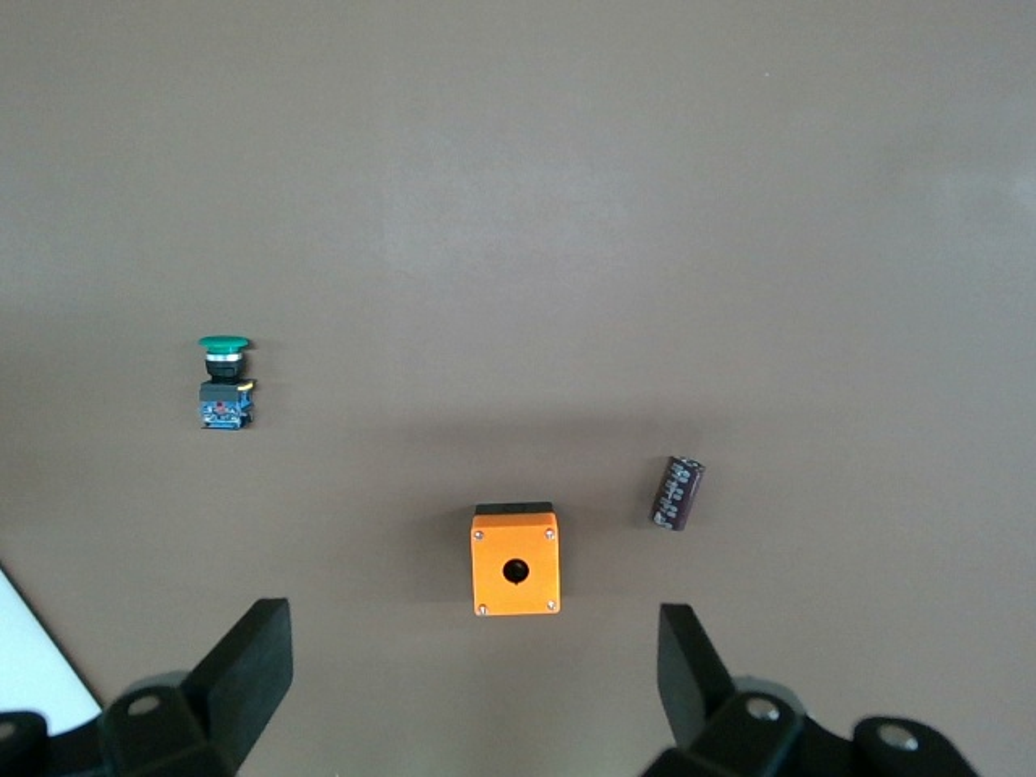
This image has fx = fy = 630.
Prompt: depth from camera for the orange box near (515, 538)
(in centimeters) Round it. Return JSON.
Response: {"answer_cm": 52}

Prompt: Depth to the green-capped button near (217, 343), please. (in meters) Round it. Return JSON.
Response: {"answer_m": 0.52}

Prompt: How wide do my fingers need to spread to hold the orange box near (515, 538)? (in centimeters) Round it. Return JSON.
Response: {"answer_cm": 7}

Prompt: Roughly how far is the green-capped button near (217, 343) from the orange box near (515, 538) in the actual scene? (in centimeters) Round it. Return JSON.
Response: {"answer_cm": 30}

